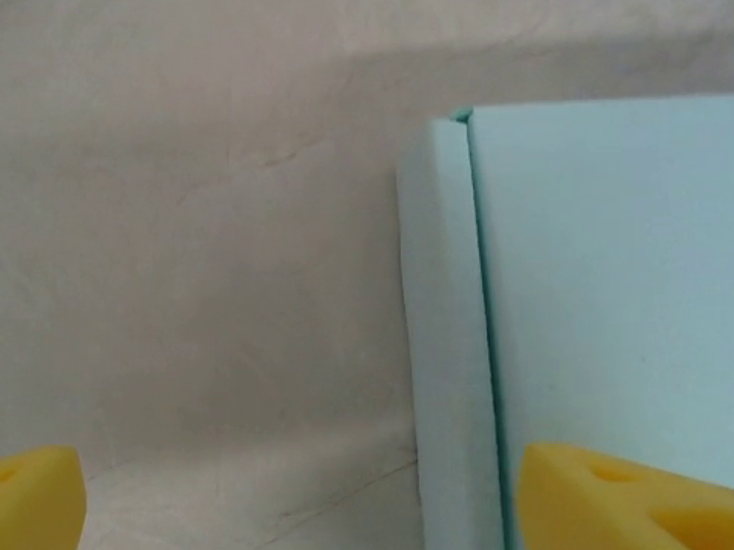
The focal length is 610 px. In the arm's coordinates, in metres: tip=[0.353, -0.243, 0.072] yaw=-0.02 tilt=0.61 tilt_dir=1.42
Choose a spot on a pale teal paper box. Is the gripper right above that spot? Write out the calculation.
Pale teal paper box: pixel (641, 278)
Where the gripper would land: (277, 429)
Gap right in the picture: about 0.063 m
Gap up in the picture: about 0.032 m
Picture right, in the arm's axes = (cos(yaw), sin(yaw)) = (cos(-0.02), sin(-0.02)) = (1.000, -0.020)
Picture up, in the arm's axes = (-sin(yaw), cos(yaw)) = (0.020, 1.000)
Move = gap right * picture right + gap up * picture up = 0.063 * (1.000, -0.020) + 0.032 * (0.020, 1.000) = (0.064, 0.031) m
New position = tip + move = (0.353, -0.243) + (0.064, 0.031) = (0.417, -0.212) m
Length of the move = sqrt(0.064^2 + 0.031^2) = 0.071 m
Lined up (within 0.02 m)? 0.071 >= 0.02, so no
